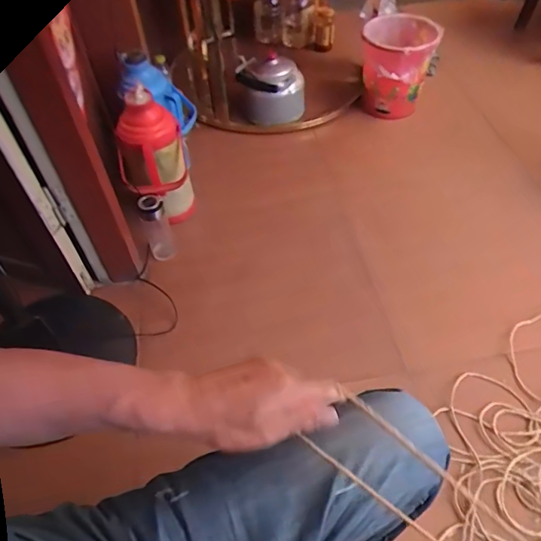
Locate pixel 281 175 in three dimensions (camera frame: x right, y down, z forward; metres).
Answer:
(0.033, -0.284, 1.396)

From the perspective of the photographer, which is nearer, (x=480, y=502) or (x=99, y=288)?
(x=480, y=502)

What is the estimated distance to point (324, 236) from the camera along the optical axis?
4.509 ft

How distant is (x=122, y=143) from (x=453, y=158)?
3.143 feet

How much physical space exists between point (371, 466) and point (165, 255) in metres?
0.87

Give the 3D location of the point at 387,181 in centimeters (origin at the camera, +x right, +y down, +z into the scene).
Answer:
(36.3, -27.7, 144.2)

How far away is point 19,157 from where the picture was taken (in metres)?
0.86

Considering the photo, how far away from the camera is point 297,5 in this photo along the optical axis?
1807 mm

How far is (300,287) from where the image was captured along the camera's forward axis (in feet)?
3.99

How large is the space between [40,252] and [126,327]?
0.862ft

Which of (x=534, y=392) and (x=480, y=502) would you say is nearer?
(x=480, y=502)

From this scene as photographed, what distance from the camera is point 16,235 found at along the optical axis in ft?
3.39

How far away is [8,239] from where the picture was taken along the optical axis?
41.71 inches

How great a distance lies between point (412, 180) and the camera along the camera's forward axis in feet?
4.66

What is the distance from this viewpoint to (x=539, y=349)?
1.05 metres

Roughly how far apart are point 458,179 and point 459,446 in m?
0.78

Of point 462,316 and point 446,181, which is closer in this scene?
point 462,316

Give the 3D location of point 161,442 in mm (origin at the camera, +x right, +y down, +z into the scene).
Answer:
(-229, 362, 978)

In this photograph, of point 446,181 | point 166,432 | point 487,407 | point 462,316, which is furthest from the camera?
point 446,181

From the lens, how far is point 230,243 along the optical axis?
1.22m

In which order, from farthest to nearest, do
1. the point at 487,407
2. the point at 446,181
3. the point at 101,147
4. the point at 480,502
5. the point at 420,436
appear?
the point at 446,181 > the point at 101,147 > the point at 487,407 > the point at 480,502 > the point at 420,436

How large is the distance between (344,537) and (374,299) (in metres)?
0.71

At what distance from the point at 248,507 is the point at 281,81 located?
4.189ft
